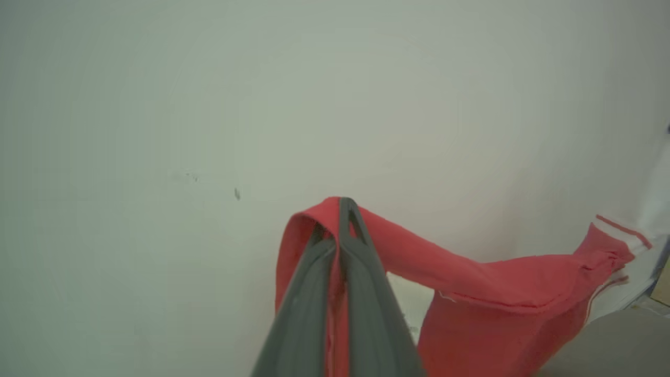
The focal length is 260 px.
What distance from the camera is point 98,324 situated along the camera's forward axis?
0.536 feet

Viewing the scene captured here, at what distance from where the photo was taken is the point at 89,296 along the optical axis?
15.7 centimetres

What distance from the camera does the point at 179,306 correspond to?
0.18m

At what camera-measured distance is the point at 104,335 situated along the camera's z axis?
16.7 centimetres

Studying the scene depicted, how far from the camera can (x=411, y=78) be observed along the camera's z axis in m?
0.36

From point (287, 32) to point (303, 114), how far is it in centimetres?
10.0

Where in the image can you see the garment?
(497, 283)

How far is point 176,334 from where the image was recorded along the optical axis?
0.18 metres

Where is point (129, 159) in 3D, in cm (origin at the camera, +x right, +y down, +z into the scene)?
(-20.3, -2.3, 24.8)

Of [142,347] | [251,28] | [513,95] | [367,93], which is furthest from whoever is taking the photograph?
[513,95]

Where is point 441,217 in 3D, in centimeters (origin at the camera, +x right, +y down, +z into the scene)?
(10.2, 3.3, 24.3)

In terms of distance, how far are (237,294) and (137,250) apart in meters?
0.07

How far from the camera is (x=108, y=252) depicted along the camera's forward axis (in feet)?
0.55

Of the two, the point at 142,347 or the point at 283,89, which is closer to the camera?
the point at 142,347

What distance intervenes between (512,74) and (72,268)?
0.56 meters

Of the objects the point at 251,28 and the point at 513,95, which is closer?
the point at 251,28

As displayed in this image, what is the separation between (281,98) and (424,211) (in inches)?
8.01

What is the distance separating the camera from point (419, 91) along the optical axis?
365mm
